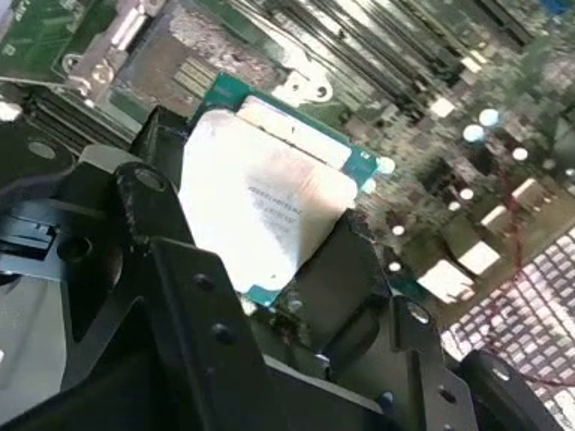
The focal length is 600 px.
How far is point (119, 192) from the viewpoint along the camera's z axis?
10.6 centimetres

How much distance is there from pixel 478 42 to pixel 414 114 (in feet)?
0.13

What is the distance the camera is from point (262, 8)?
24.8 cm

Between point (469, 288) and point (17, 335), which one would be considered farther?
point (469, 288)

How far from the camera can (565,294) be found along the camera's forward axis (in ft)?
0.86

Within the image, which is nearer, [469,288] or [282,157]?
[282,157]

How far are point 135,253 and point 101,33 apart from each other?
17.9 centimetres

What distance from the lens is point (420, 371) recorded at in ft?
0.34

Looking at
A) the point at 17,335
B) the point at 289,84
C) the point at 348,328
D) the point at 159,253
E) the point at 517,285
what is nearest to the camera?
the point at 159,253

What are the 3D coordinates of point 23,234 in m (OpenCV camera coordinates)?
(-0.047, 0.003, 0.100)

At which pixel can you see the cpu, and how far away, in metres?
(264, 205), 0.148 metres

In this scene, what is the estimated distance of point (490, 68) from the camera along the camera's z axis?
274 millimetres

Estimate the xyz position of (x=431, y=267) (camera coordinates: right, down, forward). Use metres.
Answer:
(0.068, 0.025, 0.292)

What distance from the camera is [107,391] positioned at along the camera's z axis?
0.07 metres

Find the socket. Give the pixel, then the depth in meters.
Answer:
(187, 66), 0.255 meters

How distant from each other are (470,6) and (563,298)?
12.7 cm

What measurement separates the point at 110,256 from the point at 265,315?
0.23 m

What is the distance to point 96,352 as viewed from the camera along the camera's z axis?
9.5 centimetres

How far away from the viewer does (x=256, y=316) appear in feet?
1.09
